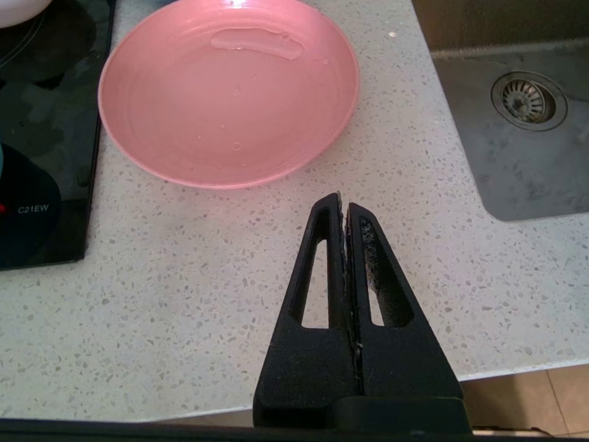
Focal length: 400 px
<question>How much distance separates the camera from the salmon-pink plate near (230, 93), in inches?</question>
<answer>Depth: 13.8 in.</answer>
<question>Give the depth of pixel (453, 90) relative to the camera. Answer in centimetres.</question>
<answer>Roughly 61.4 cm.</answer>
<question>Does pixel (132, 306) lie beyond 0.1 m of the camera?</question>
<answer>yes</answer>
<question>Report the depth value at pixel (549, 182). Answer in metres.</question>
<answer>The depth is 0.542 m.</answer>
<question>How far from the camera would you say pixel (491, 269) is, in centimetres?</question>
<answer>Pixel (491, 269) sits about 27.0 cm away.</answer>
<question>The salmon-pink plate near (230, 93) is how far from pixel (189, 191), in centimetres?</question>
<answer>The distance is about 10.4 cm.</answer>
